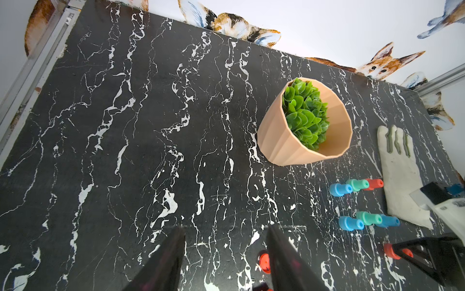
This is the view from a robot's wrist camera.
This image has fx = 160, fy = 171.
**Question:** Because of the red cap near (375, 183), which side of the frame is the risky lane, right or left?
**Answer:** Right.

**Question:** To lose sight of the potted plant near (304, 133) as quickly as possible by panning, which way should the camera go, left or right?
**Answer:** Left.

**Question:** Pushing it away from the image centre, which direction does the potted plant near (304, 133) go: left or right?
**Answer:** Right.

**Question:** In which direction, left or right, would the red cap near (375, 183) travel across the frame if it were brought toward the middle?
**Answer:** Left.

